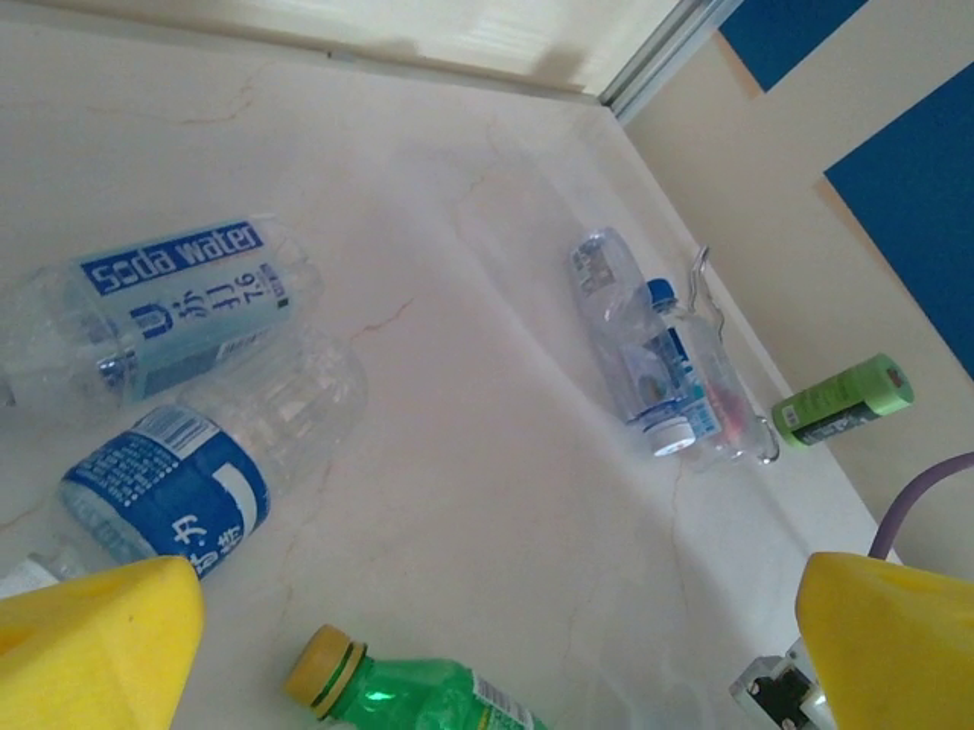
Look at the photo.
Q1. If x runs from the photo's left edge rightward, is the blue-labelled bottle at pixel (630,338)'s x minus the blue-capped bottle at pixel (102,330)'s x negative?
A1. no

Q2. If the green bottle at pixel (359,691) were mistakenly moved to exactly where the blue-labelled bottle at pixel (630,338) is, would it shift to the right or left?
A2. right

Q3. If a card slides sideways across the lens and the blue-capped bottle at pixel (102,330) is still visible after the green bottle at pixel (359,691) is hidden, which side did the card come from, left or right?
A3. right

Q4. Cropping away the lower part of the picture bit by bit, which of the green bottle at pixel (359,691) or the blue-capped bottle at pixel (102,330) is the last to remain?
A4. the blue-capped bottle

